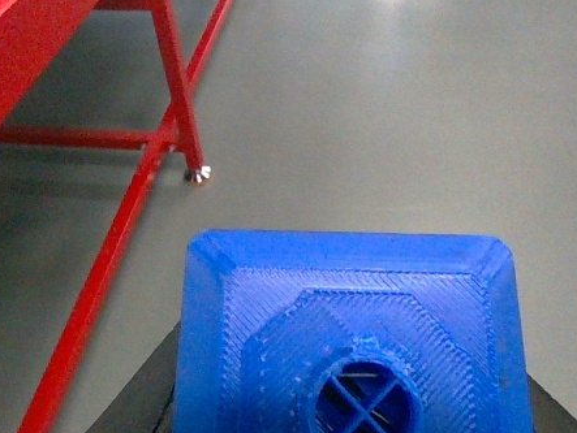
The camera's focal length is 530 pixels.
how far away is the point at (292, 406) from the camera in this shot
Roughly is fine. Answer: roughly 6cm
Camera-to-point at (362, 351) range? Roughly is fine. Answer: roughly 6cm
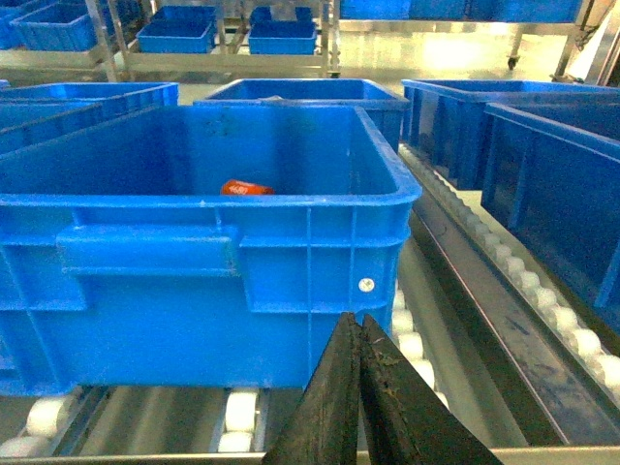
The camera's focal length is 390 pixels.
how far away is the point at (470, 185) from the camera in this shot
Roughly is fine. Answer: roughly 70cm
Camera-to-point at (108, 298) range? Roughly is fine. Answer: roughly 25cm
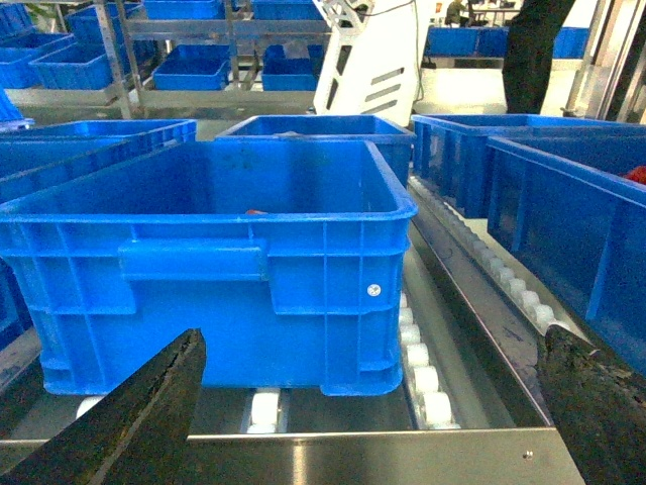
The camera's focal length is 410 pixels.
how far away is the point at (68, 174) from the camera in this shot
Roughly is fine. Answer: roughly 51cm
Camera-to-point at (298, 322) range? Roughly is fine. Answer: roughly 32cm
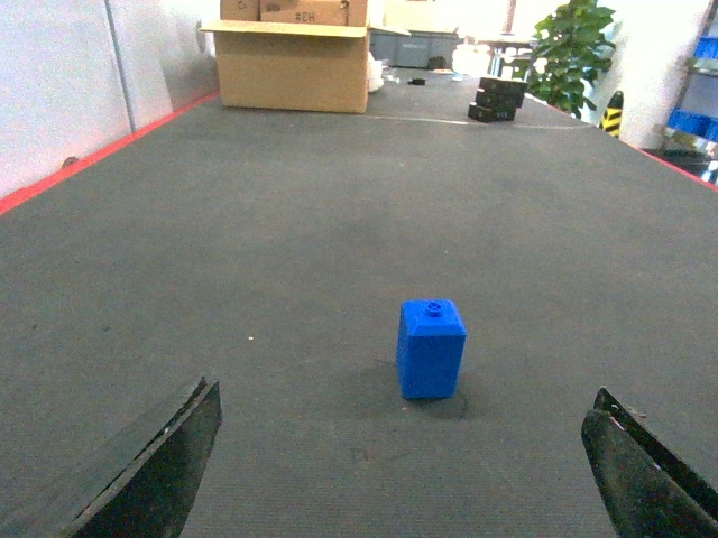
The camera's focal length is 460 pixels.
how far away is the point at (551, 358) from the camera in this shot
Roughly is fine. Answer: roughly 43cm
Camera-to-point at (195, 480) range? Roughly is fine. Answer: roughly 9cm
